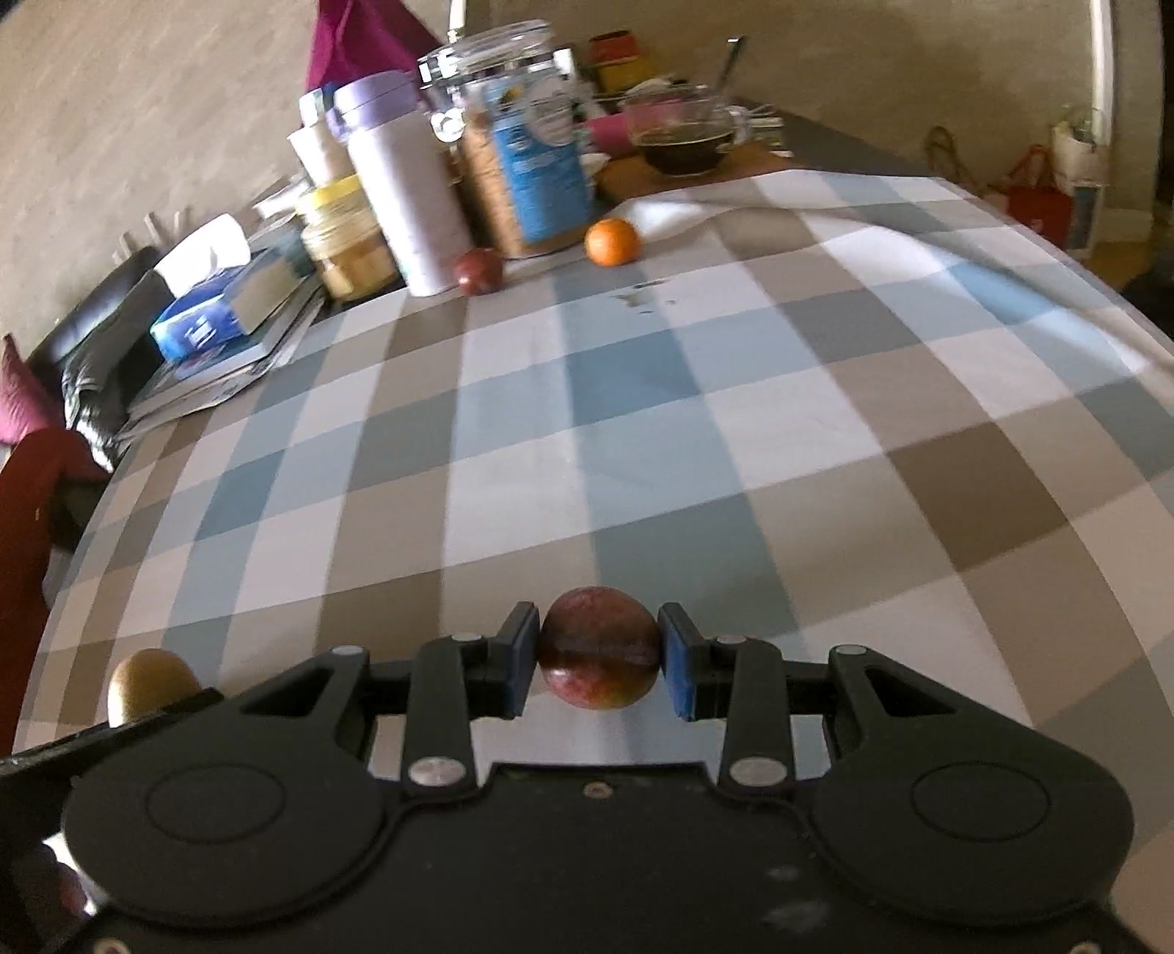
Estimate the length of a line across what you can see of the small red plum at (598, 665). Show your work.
Actual size ~ 3.0 cm
Edge pixels: (597, 710), (601, 586)
Size in the image = sqrt((601 - 597)**2 + (710 - 586)**2) = 124 px
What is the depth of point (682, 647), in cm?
9.9
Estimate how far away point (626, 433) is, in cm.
25.2
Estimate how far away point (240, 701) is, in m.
0.061
